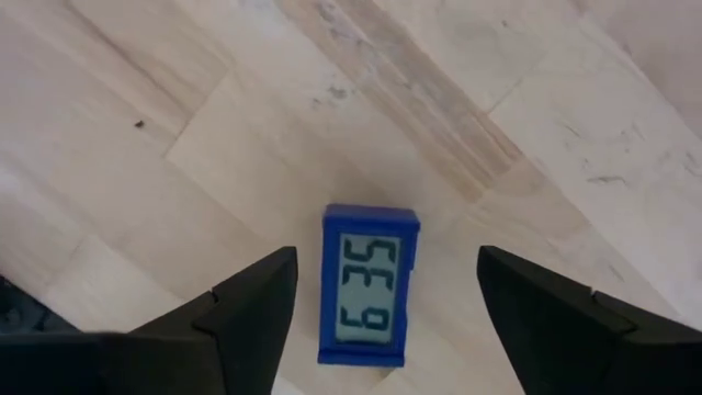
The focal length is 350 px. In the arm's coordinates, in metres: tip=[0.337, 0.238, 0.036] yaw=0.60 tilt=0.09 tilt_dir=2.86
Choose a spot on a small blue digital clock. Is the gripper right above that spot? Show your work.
Small blue digital clock: pixel (369, 286)
Going straight down, the gripper lands at: (384, 235)
Gap right in the image ≈ -0.006 m
Gap up in the image ≈ -0.021 m
Image right, in the arm's axes = (cos(yaw), sin(yaw)) = (cos(0.60), sin(0.60)) = (0.825, 0.565)
Image up, in the arm's axes = (-sin(yaw), cos(yaw)) = (-0.565, 0.825)
Move = gap right * image right + gap up * image up = -0.006 * (0.825, 0.565) + (-0.021) * (-0.565, 0.825) = (0.007, -0.021) m
Target = tip + move = (0.337, 0.238) + (0.007, -0.021) = (0.344, 0.217) m
Distance to move = sqrt(0.007^2 + (-0.021)^2) = 0.022 m
Lined up (within 0.02 m)? 0.022 >= 0.02, so no
